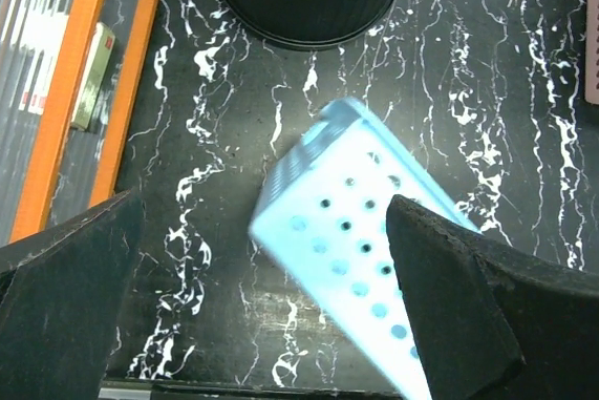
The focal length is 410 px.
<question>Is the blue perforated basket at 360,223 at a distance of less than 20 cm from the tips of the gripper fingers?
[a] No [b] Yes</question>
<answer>b</answer>
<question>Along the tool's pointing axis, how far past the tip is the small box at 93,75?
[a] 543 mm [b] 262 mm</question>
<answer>b</answer>
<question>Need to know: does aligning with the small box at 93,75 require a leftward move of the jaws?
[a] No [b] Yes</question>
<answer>b</answer>
